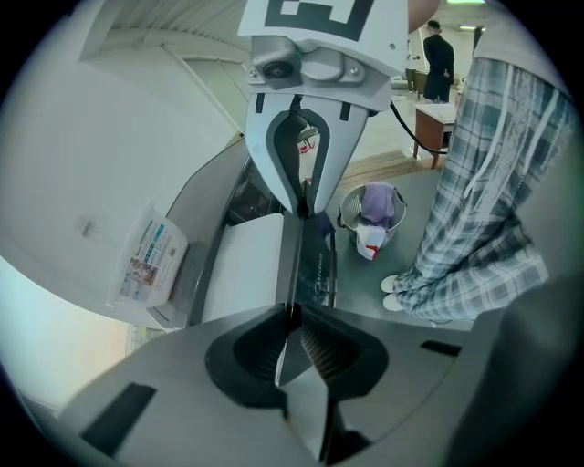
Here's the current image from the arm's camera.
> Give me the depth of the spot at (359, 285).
I'd estimate 30.8 in.
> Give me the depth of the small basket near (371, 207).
I'd estimate 30.7 in.
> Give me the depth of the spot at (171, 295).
I'd estimate 7.0 in.
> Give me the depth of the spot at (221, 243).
I'd estimate 8.2 in.
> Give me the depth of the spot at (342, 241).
I'd estimate 37.6 in.
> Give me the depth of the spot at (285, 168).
I'd estimate 4.6 in.
